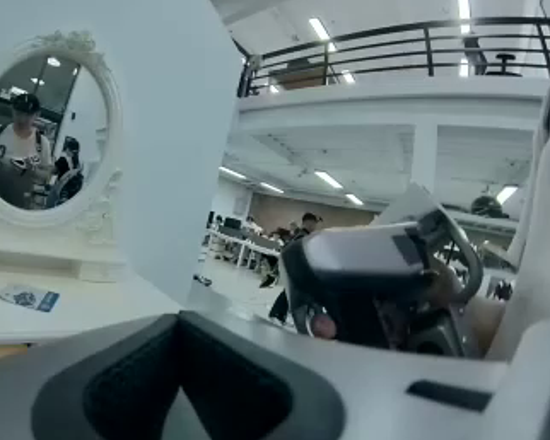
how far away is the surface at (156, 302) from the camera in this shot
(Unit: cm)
About 76.6 cm from the camera.
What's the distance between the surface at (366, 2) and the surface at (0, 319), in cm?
Best guess: 405.5 cm.
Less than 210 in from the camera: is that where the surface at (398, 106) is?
Yes
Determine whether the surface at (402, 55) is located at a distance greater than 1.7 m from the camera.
Yes
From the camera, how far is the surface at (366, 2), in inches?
The camera is 104.4 in from the surface at (366, 2).
